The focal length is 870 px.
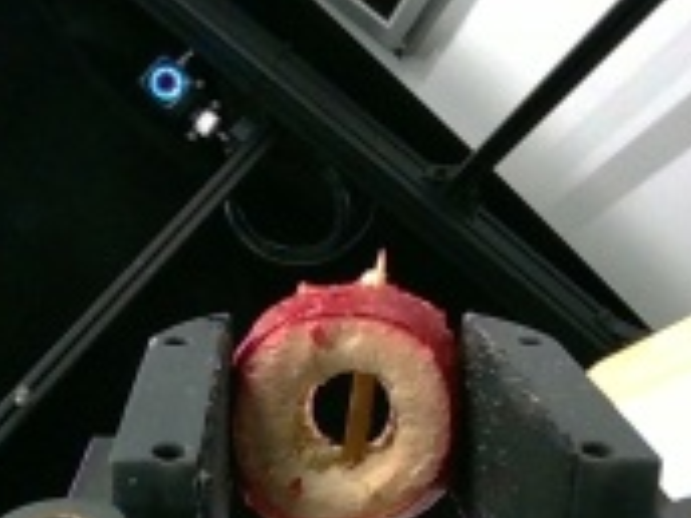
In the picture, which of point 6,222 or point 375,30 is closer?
point 6,222

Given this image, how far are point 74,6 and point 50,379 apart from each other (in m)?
0.724

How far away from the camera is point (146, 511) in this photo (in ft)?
0.239

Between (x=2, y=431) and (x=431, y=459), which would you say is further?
(x=2, y=431)

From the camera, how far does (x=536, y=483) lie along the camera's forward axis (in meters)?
0.083

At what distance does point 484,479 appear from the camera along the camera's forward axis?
9.8 centimetres

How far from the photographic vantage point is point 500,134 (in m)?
1.475

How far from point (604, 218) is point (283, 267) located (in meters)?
0.669

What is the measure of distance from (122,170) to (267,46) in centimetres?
34.1

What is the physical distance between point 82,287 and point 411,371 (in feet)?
4.660

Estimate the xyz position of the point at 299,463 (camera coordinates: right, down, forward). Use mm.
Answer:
(-6, 25, 105)

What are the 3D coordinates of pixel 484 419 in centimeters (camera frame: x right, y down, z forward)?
(1.5, 1.8, 9.9)

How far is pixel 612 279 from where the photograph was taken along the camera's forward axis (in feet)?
6.204

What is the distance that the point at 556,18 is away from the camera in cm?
161.8

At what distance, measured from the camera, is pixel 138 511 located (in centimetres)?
7.3

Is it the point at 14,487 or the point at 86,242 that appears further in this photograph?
the point at 86,242

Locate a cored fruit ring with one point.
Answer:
[347, 415]

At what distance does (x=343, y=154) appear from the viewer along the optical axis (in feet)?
5.247
